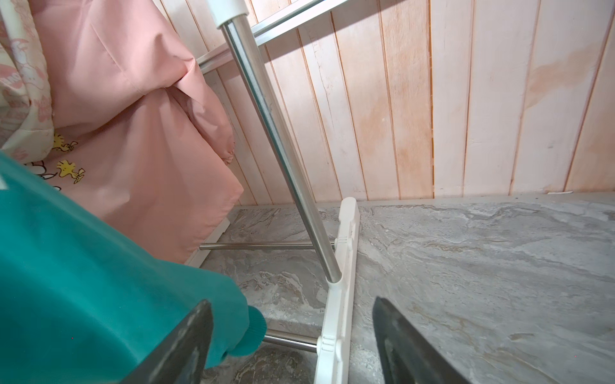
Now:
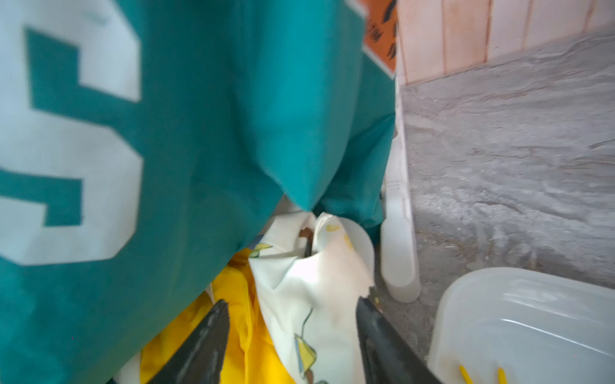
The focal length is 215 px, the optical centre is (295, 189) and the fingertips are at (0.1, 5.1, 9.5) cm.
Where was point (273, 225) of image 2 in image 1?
out of view
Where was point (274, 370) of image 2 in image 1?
out of view
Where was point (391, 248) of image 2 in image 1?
out of view
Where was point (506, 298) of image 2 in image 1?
out of view
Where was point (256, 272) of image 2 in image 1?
out of view
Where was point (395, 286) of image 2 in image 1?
out of view
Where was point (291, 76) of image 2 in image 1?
out of view
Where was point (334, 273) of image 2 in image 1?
out of view
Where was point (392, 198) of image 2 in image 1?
[324, 362]
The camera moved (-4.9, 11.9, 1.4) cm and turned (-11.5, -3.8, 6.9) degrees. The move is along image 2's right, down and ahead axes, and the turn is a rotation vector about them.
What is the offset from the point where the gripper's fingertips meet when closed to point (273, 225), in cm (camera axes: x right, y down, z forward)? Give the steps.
In image 1: out of view, so can't triangulate
Estimated depth: about 17.2 cm
Right of the camera: about -1.7 cm
Down from the camera: about 2.7 cm
From the fingertips = (right, down, depth) - fingertips = (-1.7, 2.7, 17.2) - (0.1, 5.1, 9.5) = (-1.8, -2.4, 7.7) cm
If I closed now, would that point be between the fingertips? no
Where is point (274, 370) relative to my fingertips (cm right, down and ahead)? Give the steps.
In image 1: out of view, so can't triangulate
Estimated depth: about 17.0 cm
Right of the camera: about -1.6 cm
Down from the camera: about 13.4 cm
From the fingertips = (right, down, depth) - fingertips = (-1.6, 13.4, 17.0) - (0.1, 5.1, 9.5) = (-1.7, 8.3, 7.5) cm
If I closed now, would that point be between the fingertips? no
